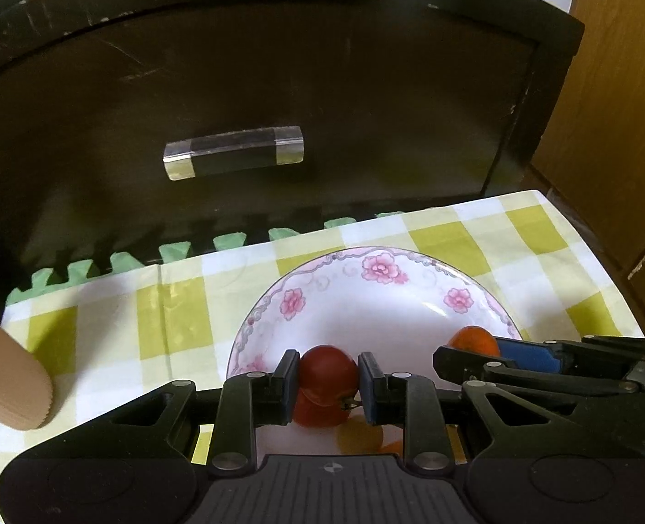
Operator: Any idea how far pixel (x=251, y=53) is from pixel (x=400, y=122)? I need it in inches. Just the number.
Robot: 4.6
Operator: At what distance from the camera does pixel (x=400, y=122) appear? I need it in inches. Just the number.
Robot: 9.1
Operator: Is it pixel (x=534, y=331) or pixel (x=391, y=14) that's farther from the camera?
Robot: pixel (x=534, y=331)
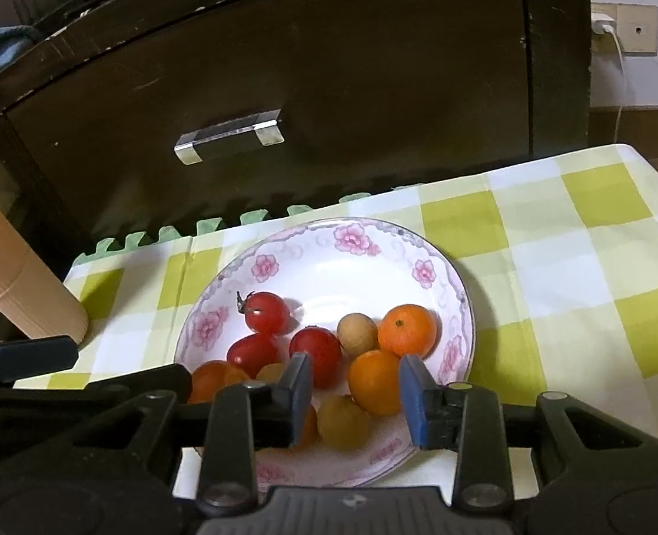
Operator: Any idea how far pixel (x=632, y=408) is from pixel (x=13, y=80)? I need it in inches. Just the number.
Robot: 20.4
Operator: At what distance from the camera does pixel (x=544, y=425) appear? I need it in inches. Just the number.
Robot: 3.0
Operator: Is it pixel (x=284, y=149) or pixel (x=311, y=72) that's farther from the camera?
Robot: pixel (x=284, y=149)
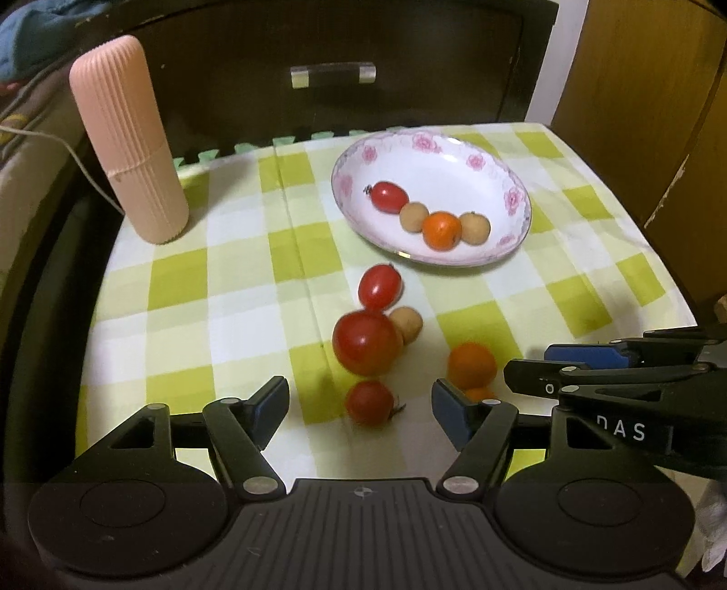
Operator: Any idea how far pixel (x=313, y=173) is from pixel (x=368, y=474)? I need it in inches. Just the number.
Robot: 11.1
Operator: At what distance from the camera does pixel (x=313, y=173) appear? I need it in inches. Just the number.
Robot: 12.9
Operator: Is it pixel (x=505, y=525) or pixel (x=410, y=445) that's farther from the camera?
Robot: pixel (x=410, y=445)
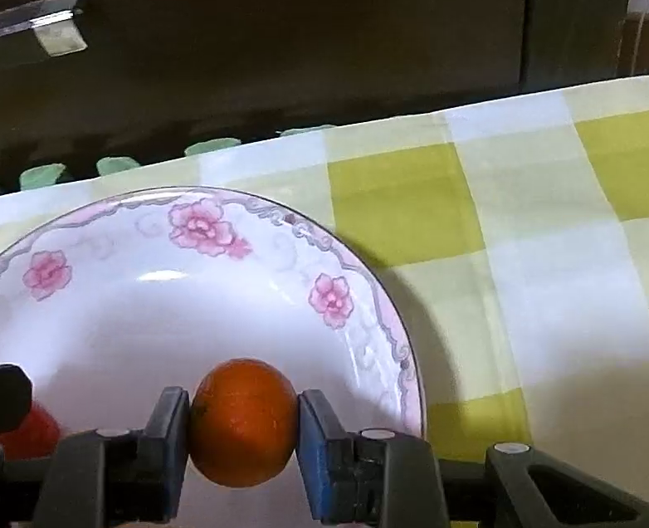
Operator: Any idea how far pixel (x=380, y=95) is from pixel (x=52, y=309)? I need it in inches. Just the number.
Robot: 6.6
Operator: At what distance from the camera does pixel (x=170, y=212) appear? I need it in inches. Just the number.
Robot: 8.9
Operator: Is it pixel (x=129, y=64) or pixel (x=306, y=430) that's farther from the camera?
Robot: pixel (x=129, y=64)
